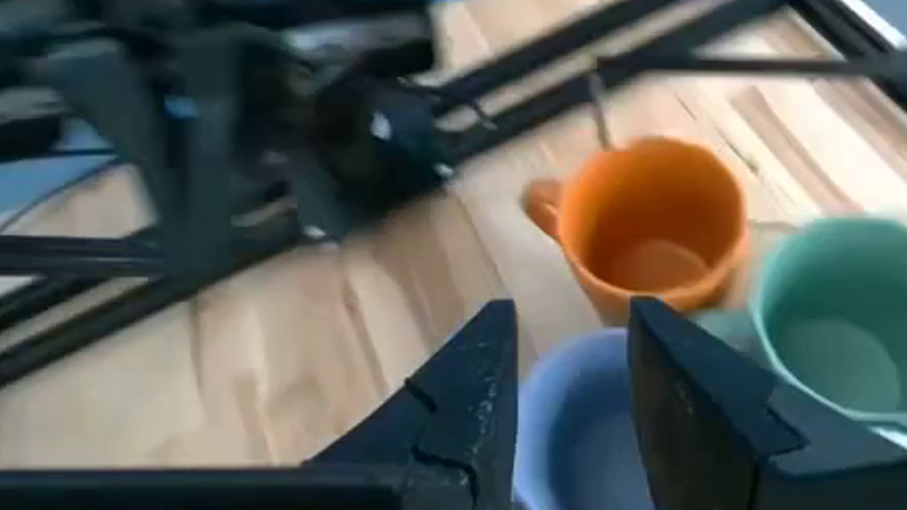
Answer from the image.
If you had to move the green mug seen at (864, 323) by hand to line it up with the gripper, which sideways direction in the image would you move it? left
Should the robot move its gripper left or right to get away from the blue-grey mug seen at (577, 479)? left
Imagine someone sliding the green mug seen at (864, 323) over to the orange mug seen at (643, 219). Right or left, in the image? left
In this photo, which way must the green mug seen at (864, 323) travel vertically to reach the blue-grey mug seen at (577, 479): up or down? down
